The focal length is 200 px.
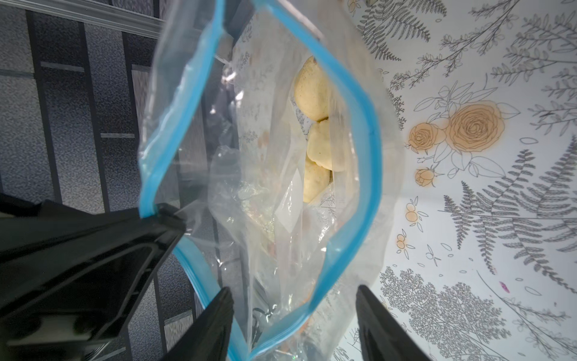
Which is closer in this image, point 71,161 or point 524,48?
point 524,48

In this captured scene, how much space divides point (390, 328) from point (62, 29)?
32.12 inches

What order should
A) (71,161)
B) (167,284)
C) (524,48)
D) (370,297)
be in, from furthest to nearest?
1. (167,284)
2. (71,161)
3. (524,48)
4. (370,297)

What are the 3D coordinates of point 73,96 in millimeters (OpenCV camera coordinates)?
(-540, -196, 499)

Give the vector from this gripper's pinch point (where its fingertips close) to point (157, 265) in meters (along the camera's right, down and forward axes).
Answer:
(-0.068, -0.011, 0.007)

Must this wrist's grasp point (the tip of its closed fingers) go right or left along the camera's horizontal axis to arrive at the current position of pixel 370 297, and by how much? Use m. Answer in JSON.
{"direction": "right", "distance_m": 0.032}

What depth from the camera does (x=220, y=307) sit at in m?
0.080

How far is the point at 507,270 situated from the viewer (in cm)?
16.9

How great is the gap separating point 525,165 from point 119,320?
288mm

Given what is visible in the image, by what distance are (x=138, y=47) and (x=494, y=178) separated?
799 mm

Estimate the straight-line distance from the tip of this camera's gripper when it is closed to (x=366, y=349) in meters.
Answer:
0.035

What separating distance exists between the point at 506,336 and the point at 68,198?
812 mm

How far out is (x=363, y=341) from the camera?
8.5 centimetres

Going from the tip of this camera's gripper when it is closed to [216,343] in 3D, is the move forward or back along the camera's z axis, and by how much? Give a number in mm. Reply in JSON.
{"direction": "back", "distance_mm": 18}

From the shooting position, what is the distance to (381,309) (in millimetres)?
78

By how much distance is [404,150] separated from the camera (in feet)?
0.757

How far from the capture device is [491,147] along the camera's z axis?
0.560ft

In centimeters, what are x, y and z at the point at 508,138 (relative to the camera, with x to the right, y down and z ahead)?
(17.5, -3.3, 16.2)

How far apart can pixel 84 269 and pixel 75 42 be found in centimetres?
70.5

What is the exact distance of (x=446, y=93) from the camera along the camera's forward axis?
19.3 centimetres

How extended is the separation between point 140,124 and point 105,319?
2.019 feet

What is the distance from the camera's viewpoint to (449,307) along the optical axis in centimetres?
20.7

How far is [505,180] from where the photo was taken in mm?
166

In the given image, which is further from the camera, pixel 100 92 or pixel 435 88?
pixel 100 92

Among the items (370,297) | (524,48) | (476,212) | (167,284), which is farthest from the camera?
(167,284)

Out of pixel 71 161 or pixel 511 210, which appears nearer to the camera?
pixel 511 210

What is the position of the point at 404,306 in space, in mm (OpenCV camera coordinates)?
(139, 142, 247)
